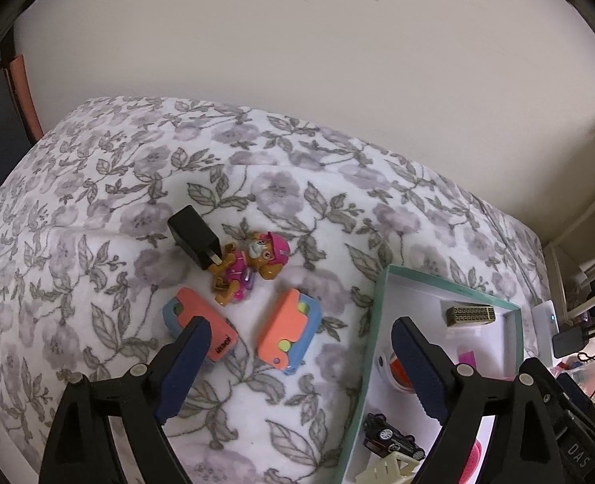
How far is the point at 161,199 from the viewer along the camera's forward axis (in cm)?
27.1

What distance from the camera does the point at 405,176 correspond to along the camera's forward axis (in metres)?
0.353

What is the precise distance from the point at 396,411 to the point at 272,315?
0.495 feet

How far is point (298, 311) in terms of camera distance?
204mm

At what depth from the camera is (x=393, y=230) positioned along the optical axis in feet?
0.953

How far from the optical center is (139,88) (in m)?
0.420

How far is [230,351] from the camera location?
19.5cm

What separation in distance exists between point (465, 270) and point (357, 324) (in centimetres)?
18.4

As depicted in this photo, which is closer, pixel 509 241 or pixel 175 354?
pixel 175 354

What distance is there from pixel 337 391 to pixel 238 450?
104 millimetres

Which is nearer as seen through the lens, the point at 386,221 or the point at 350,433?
the point at 350,433

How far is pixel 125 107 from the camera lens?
1.297 feet

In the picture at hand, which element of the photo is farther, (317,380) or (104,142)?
(104,142)

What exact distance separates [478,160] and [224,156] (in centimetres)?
43.4

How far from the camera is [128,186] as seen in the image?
10.90 inches

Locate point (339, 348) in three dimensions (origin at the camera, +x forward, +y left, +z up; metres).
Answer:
(0.209, -0.039, -0.097)

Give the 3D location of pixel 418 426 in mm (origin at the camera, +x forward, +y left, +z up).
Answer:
(168, -118, -179)
